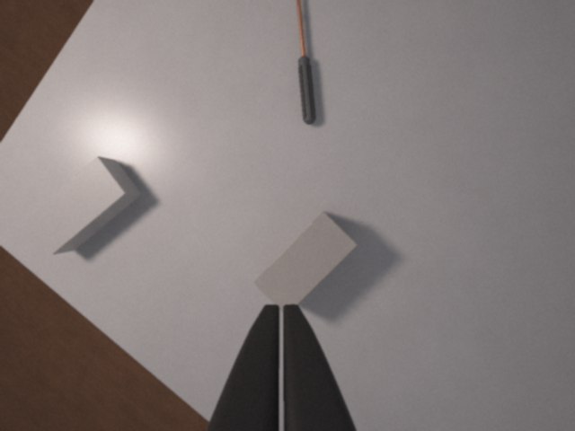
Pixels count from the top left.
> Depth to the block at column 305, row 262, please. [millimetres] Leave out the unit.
321
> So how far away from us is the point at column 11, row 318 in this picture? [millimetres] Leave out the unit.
1097
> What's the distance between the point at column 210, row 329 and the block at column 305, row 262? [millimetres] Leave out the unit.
142
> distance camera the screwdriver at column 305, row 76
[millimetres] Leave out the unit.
347
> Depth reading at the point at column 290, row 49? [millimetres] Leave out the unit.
360
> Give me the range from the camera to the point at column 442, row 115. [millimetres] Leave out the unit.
346
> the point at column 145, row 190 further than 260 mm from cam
Yes
